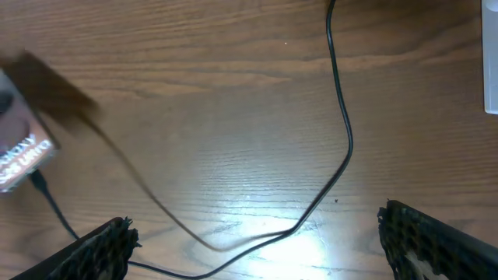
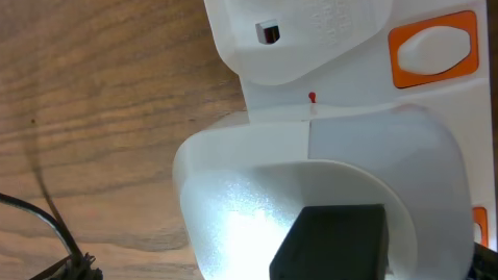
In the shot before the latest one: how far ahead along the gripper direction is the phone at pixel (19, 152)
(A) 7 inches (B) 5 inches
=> (A) 7 inches
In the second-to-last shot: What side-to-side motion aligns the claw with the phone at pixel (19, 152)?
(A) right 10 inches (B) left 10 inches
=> (B) left 10 inches
